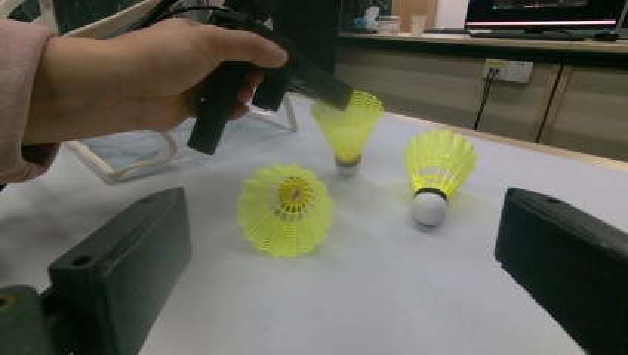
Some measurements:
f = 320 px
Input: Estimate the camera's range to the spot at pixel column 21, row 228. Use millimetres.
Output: That's 251 mm.
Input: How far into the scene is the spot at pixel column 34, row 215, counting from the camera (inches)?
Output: Close to 10.6 in.
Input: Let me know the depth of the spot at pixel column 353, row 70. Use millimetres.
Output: That's 1909 mm.
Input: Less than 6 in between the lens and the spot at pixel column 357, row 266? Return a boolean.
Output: false
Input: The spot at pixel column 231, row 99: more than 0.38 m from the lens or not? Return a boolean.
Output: false
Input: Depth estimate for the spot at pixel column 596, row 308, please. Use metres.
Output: Maybe 0.064 m.
